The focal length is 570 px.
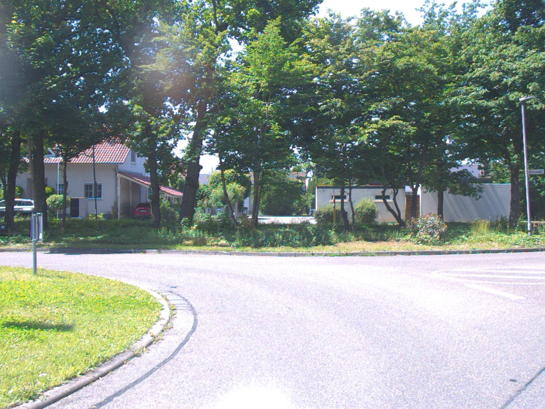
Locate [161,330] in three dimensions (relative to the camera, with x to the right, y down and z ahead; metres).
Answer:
(-1.27, 1.38, 6.57)

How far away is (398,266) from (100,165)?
1326 inches

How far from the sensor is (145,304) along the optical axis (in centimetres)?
774

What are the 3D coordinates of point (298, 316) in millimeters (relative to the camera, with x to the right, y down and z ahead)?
(345, 1403, 7509)

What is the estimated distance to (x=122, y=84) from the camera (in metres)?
23.2

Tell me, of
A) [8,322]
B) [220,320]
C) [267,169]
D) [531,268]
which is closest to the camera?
[8,322]

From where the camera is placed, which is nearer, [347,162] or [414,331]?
[414,331]

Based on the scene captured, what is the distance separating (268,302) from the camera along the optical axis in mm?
8668

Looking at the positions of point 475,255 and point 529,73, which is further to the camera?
point 529,73

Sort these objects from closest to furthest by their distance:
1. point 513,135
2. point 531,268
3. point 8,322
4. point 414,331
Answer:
1. point 8,322
2. point 414,331
3. point 531,268
4. point 513,135

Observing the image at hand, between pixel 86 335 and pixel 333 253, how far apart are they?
1207 centimetres

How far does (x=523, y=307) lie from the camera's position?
8235mm

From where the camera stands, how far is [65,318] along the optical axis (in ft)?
22.2

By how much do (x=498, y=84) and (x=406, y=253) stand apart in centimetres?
924

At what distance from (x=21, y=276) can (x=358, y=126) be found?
1335cm

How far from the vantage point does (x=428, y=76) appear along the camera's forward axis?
84.0 feet

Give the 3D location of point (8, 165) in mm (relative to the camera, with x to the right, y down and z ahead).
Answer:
(-11314, -1595, 24454)

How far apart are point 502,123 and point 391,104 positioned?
462 centimetres

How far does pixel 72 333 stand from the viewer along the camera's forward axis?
6.00m

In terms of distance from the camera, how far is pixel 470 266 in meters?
13.6

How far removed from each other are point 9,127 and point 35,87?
19.5ft

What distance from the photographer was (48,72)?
789 inches
